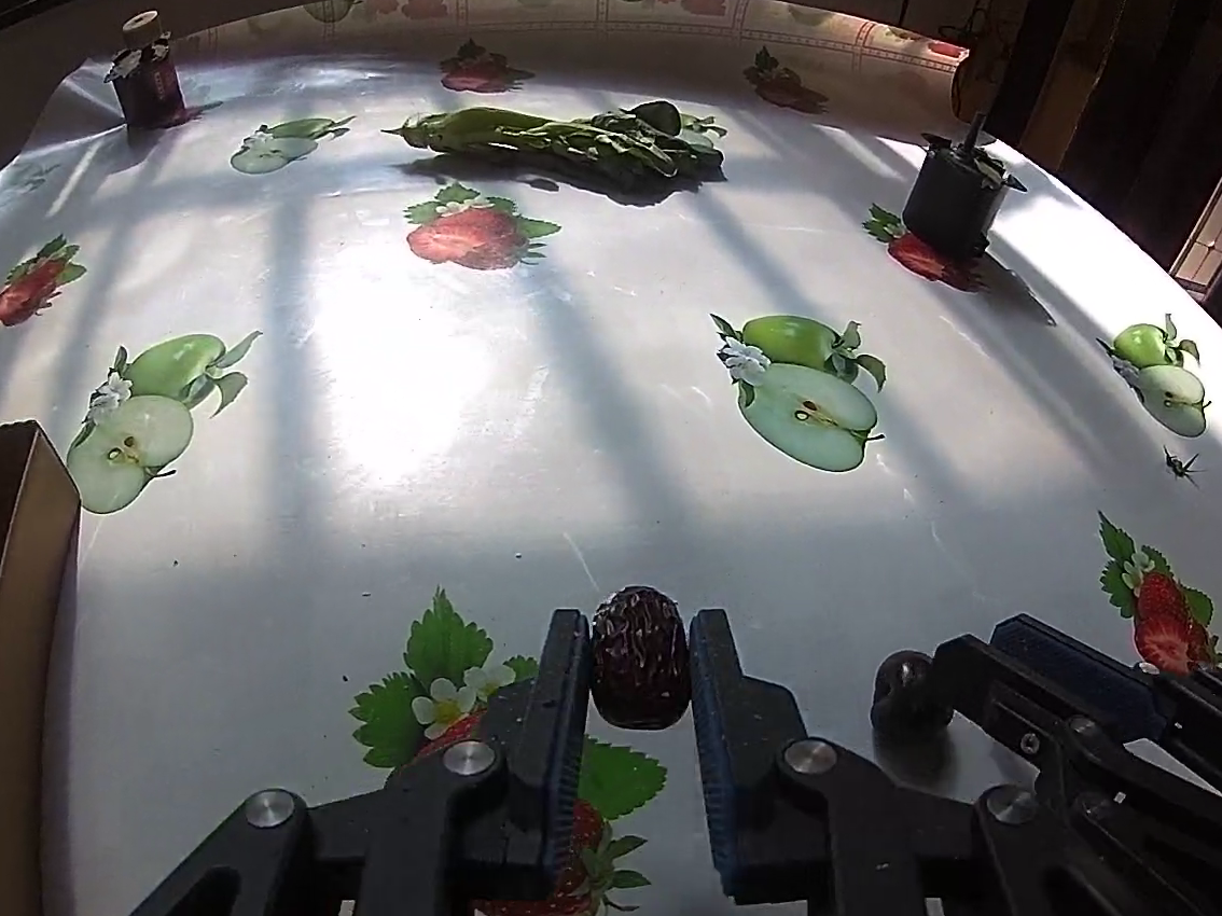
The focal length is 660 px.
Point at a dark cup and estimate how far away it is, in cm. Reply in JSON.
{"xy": [954, 197], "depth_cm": 34.5}
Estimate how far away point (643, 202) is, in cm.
34.3
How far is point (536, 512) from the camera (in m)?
0.203
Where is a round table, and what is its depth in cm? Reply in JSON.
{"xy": [533, 399], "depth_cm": 23.4}
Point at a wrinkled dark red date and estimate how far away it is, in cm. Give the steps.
Position in the image: (636, 670)
Edges: (640, 586), (640, 730)
Apparent size = 730 - 586 = 144 px
Actual size ≈ 2.7 cm
Distance from the camera = focal length · actual size / apparent size = 660 · 2.7 / 144 = 12.4 cm
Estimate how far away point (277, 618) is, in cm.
16.5
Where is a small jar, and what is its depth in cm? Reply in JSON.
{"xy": [146, 74], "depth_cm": 35.5}
